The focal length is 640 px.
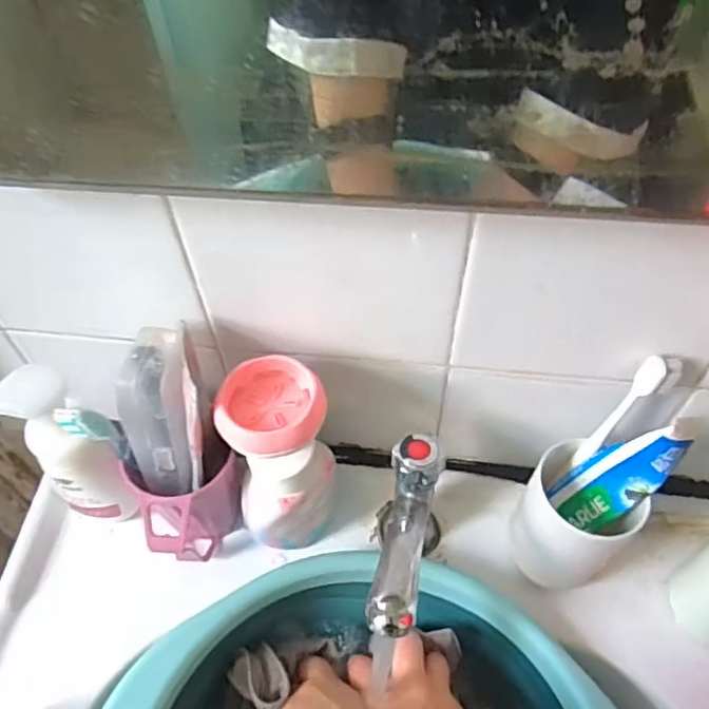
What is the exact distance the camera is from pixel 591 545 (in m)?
0.404

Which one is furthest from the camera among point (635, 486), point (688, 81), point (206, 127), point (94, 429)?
point (688, 81)

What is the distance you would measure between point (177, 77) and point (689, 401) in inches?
35.53

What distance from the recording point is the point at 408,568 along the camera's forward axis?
1.242 feet

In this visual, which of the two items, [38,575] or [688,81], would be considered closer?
[38,575]

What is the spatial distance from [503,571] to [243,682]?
20.3 centimetres

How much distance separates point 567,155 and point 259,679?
0.458 meters

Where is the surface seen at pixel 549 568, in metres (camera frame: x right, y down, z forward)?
(0.133, 0.146, 0.441)

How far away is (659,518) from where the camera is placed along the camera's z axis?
0.493 metres

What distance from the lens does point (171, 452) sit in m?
0.415

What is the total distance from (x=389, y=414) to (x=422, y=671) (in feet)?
0.576

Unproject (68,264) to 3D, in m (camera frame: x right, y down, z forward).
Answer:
(-0.200, -0.063, 0.448)

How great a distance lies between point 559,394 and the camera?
0.434 metres

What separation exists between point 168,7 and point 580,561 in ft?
3.074

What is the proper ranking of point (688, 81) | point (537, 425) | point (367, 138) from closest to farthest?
point (537, 425)
point (367, 138)
point (688, 81)

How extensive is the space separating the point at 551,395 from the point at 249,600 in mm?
245

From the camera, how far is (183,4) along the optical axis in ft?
3.127

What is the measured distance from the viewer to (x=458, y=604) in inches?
18.26

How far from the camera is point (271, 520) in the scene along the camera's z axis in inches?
17.47

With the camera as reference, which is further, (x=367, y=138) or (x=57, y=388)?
(x=367, y=138)

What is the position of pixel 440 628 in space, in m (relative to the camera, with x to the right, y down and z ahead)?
(0.062, 0.198, 0.465)

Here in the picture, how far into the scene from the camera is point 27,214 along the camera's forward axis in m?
0.414
